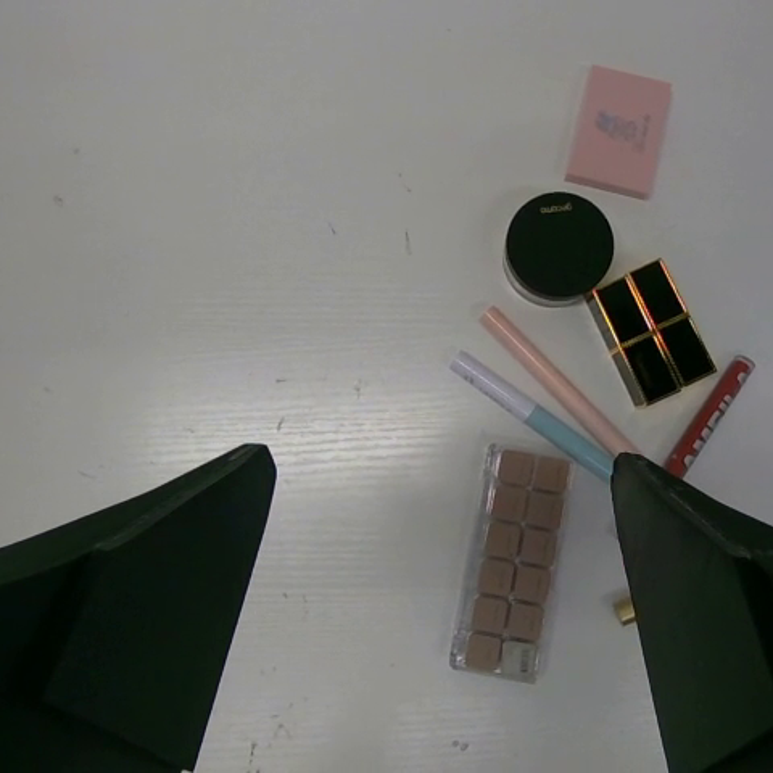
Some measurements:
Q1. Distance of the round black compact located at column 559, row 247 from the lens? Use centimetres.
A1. 36

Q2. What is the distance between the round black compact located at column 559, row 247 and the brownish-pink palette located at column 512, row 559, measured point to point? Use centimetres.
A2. 18

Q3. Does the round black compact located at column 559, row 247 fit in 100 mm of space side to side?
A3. yes

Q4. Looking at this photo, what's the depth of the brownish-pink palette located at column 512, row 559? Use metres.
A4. 0.36

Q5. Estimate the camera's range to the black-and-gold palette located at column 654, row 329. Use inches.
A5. 14

